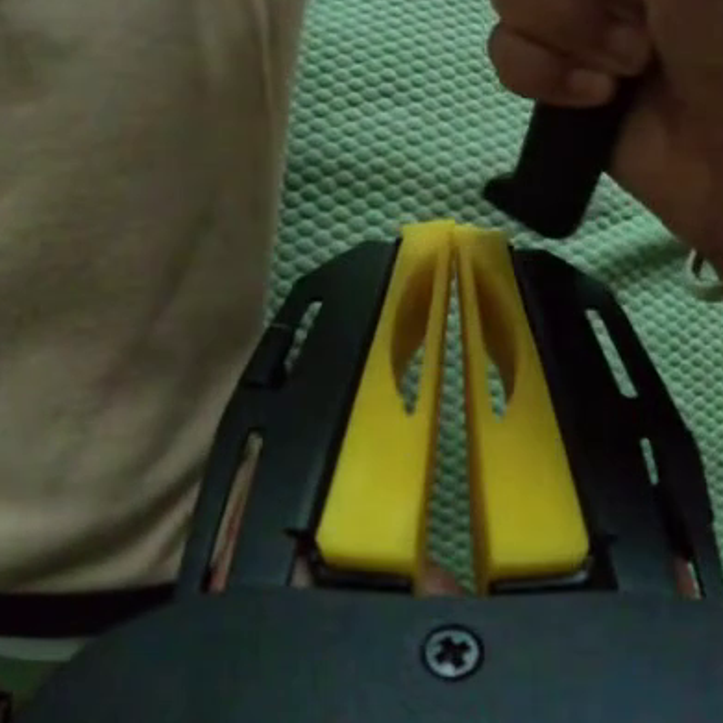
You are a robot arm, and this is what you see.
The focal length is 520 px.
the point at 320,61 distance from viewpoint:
204 millimeters
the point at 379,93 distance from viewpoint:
205 millimeters
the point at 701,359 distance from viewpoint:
216 millimeters
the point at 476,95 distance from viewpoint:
209 millimeters
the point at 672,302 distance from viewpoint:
216 millimeters
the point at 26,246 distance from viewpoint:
120 millimeters
